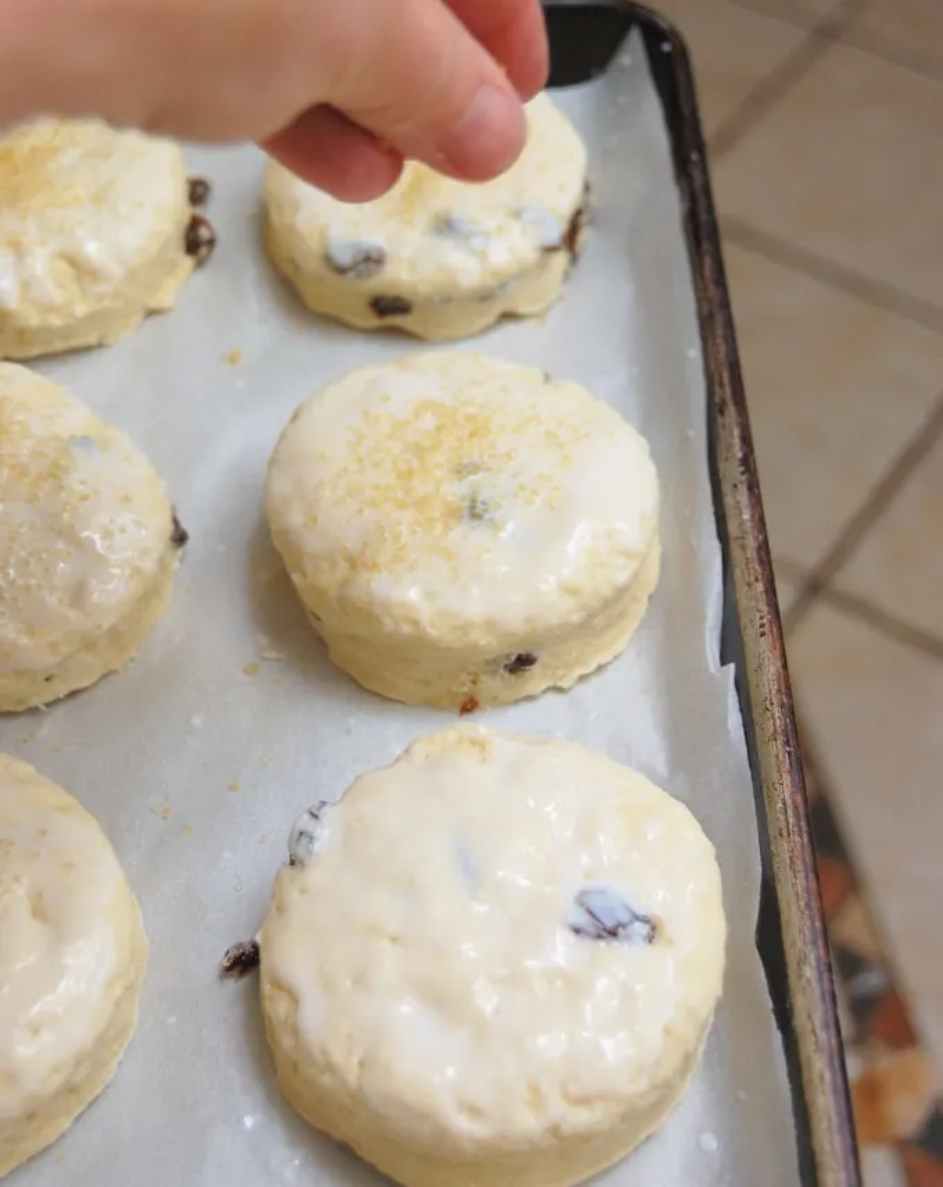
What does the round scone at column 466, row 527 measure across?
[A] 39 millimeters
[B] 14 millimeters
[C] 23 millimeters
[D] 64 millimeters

D

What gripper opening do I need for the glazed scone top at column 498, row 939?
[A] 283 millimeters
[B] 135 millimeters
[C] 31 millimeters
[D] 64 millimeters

D

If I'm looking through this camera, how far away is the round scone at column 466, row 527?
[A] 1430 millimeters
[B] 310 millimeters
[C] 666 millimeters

B

